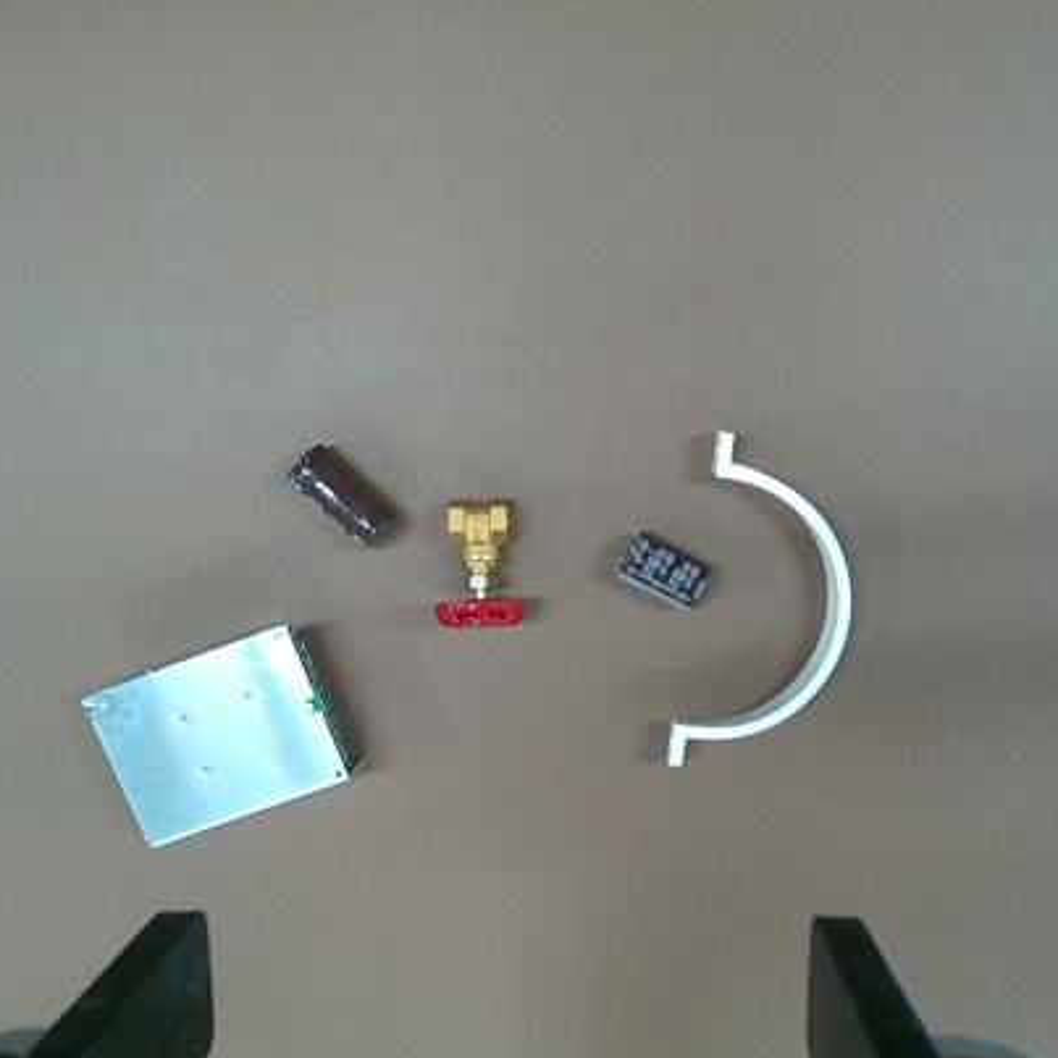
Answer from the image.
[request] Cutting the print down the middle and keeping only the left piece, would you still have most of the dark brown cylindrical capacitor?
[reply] yes
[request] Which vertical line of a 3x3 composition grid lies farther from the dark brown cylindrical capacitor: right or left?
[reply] right
